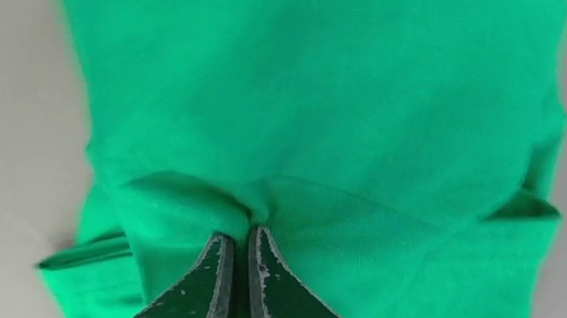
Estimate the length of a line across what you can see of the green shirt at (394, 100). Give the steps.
Physical size ≈ 16.7 cm
Endpoints: (87, 89), (564, 107)
Size in pixels = √((564 - 87)² + (107 - 89)²) = 477 px
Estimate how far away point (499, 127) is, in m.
0.155
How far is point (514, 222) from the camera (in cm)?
17.7
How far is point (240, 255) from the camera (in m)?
0.121
